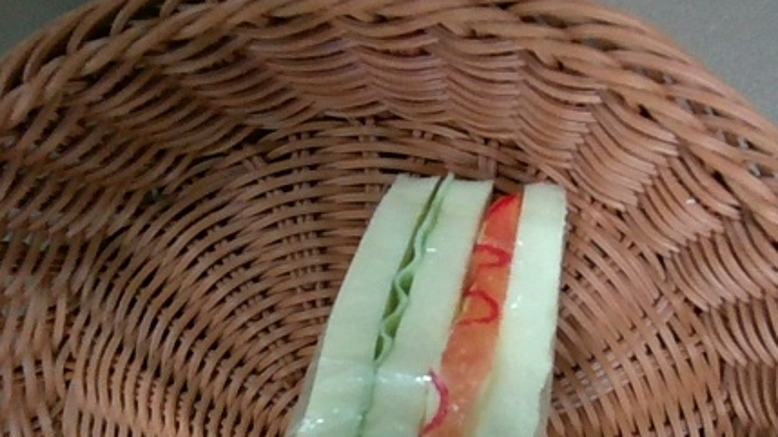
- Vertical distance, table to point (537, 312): 6.2 centimetres.
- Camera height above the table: 21.5 centimetres.
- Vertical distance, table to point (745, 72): 0.0 centimetres.
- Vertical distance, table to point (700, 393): 1.7 centimetres.
